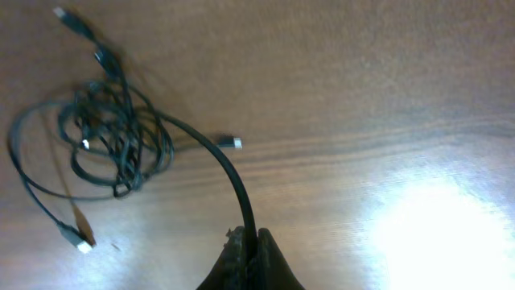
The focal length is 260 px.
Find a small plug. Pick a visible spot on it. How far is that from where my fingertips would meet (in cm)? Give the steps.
Where the fingertips would meet: at (254, 240), depth ≈ 9.5 cm
Small plug: at (72, 234), depth ≈ 31.8 cm
Ahead = object depth - fingertip depth = 31.8 - 9.5 = 22.3 cm
Right of the fingertips ≈ -22.4 cm
Down from the fingertips ≈ 7.6 cm
Total distance = sqrt(ahead^2 + right^2 + down^2) = sqrt(22.3^2 + (-22.4)^2 + 7.6^2) = 32.5 cm
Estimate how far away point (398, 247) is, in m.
0.274
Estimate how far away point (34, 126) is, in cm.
29.6
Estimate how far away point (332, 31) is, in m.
0.239
